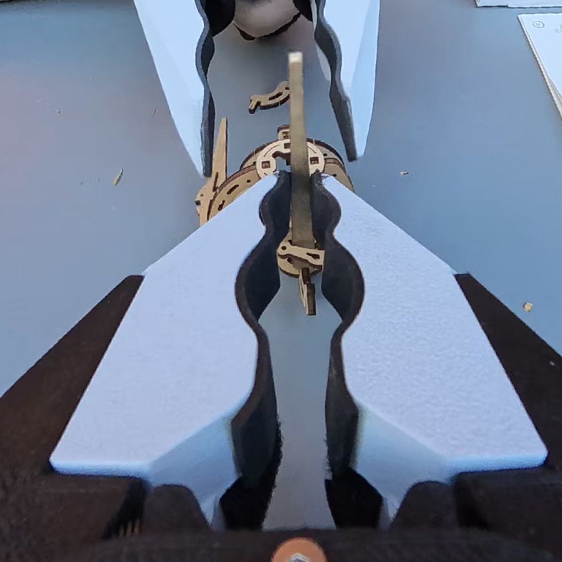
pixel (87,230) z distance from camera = 21.7 centimeters.
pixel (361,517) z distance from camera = 15.7 centimeters.
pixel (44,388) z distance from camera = 7.8 centimeters.
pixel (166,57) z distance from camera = 16.4 centimeters.
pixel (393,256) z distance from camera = 9.9 centimeters.
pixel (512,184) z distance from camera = 21.5 centimeters.
